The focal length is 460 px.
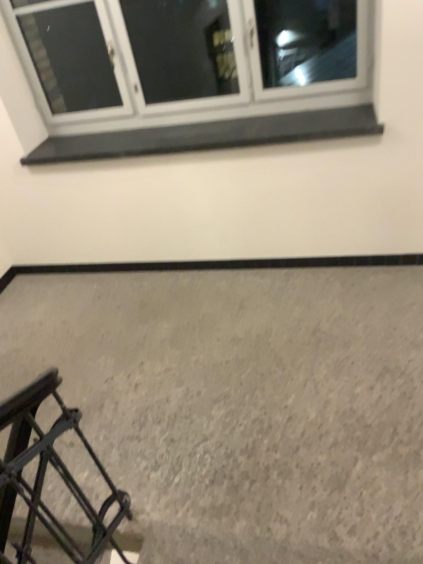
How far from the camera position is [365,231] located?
3061 millimetres

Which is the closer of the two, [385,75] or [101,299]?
[385,75]

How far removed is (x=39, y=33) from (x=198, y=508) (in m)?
3.31

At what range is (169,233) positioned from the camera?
3.39 meters

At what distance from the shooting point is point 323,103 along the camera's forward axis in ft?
9.66

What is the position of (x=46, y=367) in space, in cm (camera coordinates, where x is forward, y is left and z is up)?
(299, 106, -59)

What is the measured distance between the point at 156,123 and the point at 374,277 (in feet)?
5.96

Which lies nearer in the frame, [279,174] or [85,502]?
[85,502]

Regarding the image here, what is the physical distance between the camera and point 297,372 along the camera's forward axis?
103 inches

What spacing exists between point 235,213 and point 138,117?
37.9 inches

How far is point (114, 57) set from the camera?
9.94ft

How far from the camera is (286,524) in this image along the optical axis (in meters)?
1.96

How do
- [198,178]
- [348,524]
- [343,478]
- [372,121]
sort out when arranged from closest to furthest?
[348,524]
[343,478]
[372,121]
[198,178]

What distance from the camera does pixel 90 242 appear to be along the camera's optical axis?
358cm

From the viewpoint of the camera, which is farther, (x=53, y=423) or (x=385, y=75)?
(x=385, y=75)

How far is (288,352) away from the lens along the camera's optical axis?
2.74 meters

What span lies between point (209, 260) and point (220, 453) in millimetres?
1534

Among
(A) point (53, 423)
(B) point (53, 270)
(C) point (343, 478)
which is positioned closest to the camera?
(A) point (53, 423)

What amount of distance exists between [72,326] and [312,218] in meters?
1.83

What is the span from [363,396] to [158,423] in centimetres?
108

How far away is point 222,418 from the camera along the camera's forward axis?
244cm

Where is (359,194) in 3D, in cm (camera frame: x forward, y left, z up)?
(291, -93, 51)

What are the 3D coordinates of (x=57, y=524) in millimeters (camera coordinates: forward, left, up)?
(1676, 553, -897)
